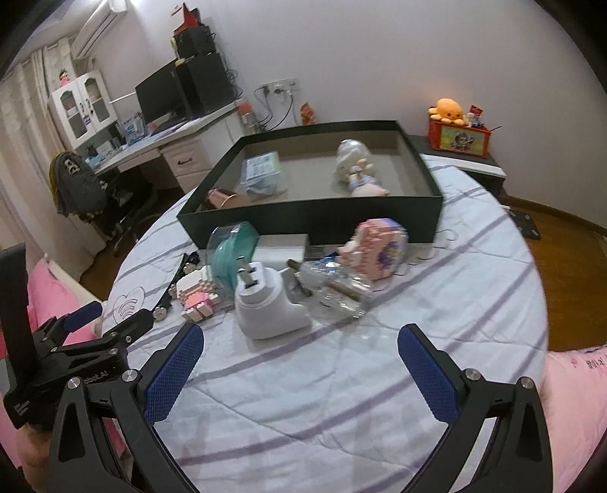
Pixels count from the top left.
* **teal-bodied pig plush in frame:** N
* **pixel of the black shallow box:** (311, 218)
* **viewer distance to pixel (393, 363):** 14.5 cm
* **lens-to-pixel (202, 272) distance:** 22.0 cm
